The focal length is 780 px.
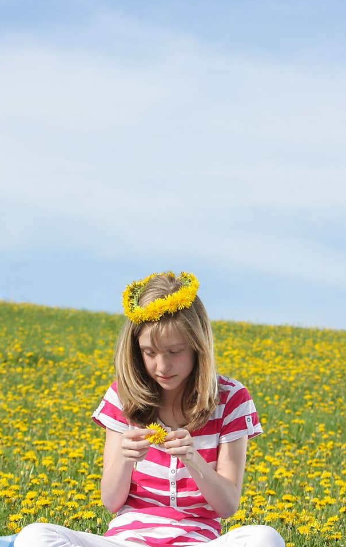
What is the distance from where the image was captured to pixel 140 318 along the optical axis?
3935 millimetres

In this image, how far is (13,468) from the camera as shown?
7.07 meters

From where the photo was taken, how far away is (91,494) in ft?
19.5

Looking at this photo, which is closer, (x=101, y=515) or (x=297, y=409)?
(x=101, y=515)

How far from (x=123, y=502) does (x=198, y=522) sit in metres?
0.41

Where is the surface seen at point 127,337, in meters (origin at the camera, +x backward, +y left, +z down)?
(-4.08, 0.24, 0.33)

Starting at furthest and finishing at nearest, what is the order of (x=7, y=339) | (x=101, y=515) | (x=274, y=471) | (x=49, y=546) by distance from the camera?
(x=7, y=339)
(x=274, y=471)
(x=101, y=515)
(x=49, y=546)

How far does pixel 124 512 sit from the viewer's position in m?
4.15

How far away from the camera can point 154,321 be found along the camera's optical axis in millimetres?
3906

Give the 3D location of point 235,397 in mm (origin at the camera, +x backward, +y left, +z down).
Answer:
(-4216, -336, 669)

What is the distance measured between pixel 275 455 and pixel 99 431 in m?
2.18

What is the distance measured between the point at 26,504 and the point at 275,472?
2.56m

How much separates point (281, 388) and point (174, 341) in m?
9.33

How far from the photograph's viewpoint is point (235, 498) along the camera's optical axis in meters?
3.91

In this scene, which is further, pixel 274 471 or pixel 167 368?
pixel 274 471

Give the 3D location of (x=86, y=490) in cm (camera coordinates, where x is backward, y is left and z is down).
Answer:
(-608, 67, 168)

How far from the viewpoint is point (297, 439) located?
9662 millimetres

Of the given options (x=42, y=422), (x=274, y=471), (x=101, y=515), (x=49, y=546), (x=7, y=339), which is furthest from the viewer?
(x=7, y=339)

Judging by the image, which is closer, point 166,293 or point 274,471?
point 166,293

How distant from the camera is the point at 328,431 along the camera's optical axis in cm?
1017

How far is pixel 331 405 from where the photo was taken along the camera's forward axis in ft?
38.7

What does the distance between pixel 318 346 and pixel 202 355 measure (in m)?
15.1

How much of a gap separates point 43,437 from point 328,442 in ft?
10.8
